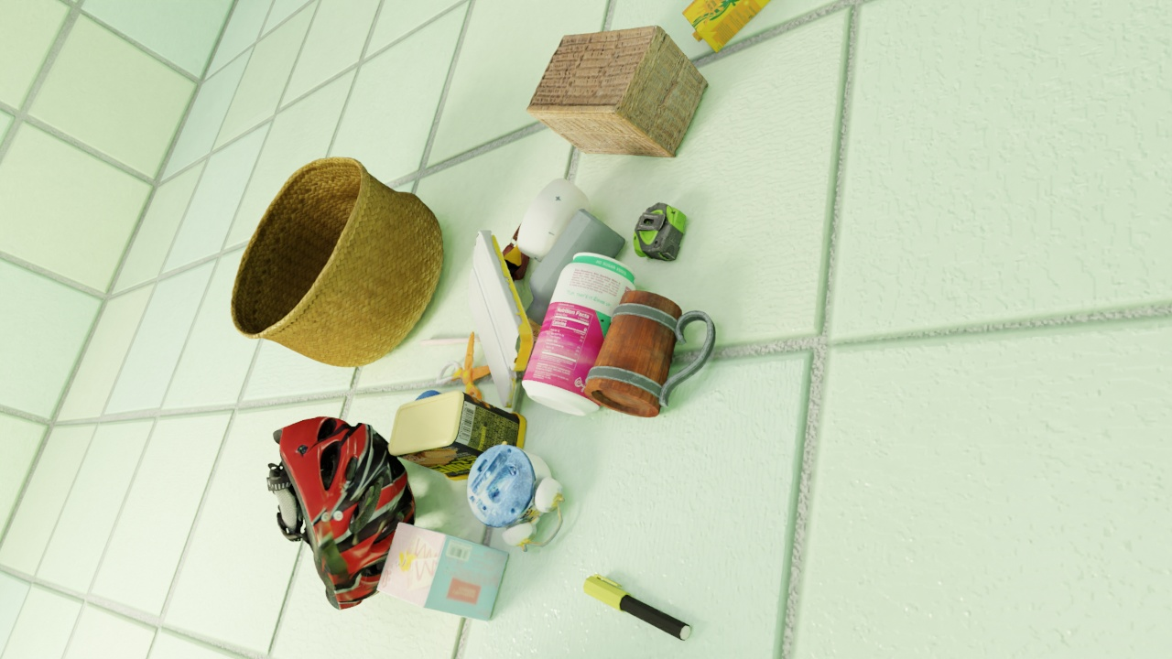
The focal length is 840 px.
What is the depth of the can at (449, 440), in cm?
99.4
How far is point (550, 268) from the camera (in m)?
0.97
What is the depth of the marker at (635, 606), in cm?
77.5
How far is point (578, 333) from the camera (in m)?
0.88
